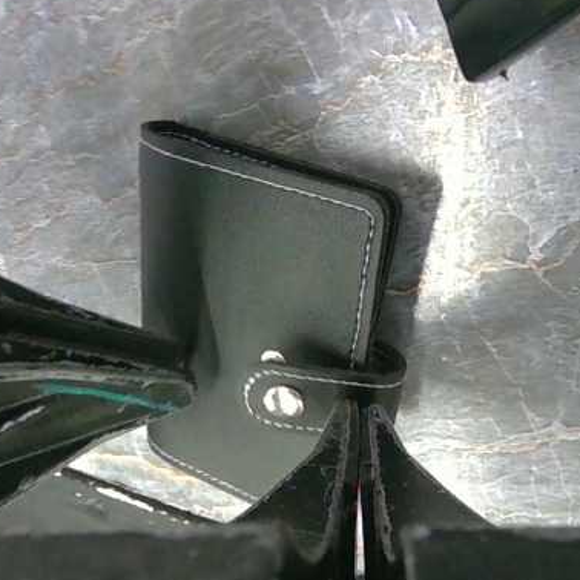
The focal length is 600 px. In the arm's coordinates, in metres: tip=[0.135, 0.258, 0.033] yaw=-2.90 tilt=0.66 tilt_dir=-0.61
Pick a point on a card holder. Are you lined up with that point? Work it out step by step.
Card holder: at (269, 249)
Going straight down, the gripper lands at: (396, 381)
Error right in the picture ≈ -0.025 m
Error up in the picture ≈ 0.039 m
Picture right, in the arm's axes = (cos(yaw), sin(yaw)) = (cos(-2.90), sin(-2.90)) = (-0.971, -0.239)
Picture up, in the arm's axes = (-sin(yaw), cos(yaw)) = (0.239, -0.971)
Move = error right × picture right + error up × picture up = -0.025 × (-0.971, -0.239) + 0.039 × (0.239, -0.971) = (0.034, -0.032) m
Target = tip + move = (0.135, 0.258) + (0.034, -0.032) = (0.169, 0.226) m
Length of the move = √(0.034² + (-0.032)²) = 0.047 m
Lined up (within 0.02 m)? 0.047 ≥ 0.02, so no
